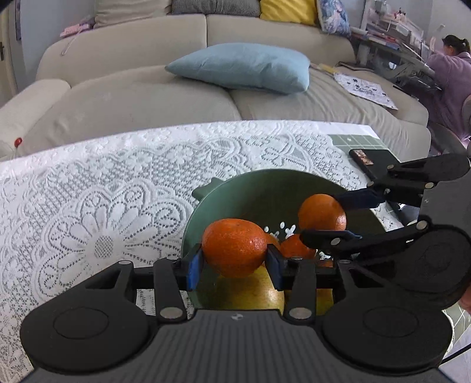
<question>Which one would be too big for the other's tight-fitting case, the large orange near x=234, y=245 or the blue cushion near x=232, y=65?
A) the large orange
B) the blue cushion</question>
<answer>B) the blue cushion</answer>
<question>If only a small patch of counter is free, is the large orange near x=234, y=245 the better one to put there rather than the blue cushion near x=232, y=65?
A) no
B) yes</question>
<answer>B) yes</answer>
